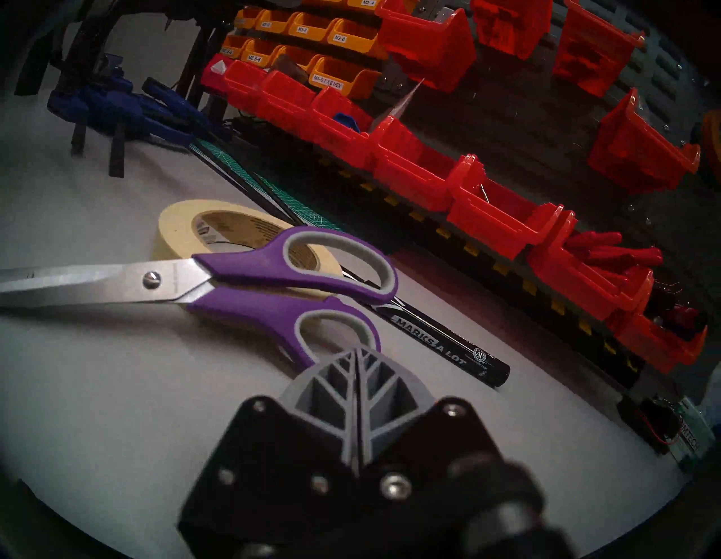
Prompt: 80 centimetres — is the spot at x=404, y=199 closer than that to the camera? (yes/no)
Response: Yes.

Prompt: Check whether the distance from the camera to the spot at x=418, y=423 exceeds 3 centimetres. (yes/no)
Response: Yes.

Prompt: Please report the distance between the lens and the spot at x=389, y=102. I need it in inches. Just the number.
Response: 18.4

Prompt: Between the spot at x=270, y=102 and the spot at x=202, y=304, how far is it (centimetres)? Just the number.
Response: 36.8

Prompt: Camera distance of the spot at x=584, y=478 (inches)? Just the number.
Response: 5.8

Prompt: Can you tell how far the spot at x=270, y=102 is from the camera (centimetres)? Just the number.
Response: 35.9

